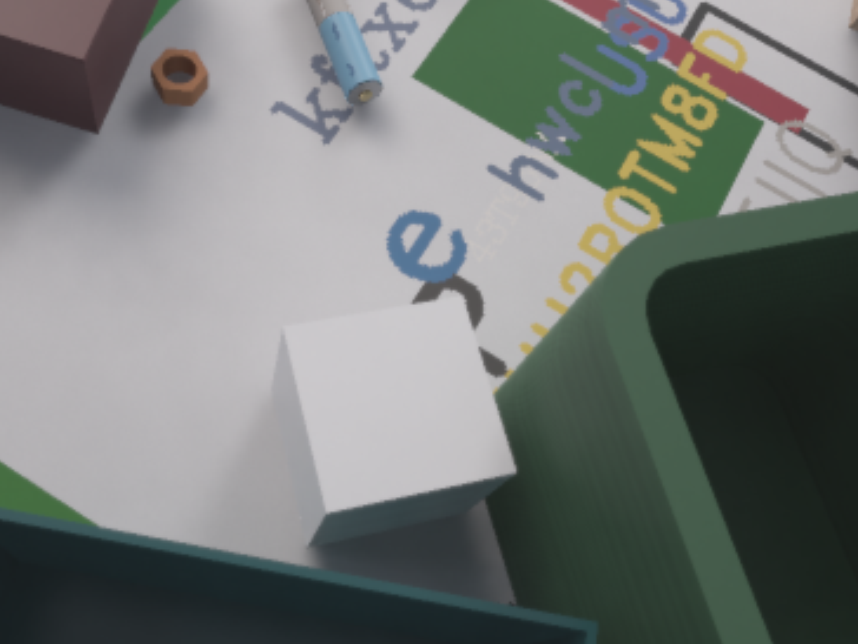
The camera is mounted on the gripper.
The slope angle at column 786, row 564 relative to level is 0 degrees.
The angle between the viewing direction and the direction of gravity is 27 degrees.
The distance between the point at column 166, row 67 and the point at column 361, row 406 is 5 inches.
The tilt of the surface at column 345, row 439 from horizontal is 0 degrees.
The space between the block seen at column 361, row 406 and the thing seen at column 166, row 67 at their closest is 3 inches.
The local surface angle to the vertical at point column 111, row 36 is 1 degree.
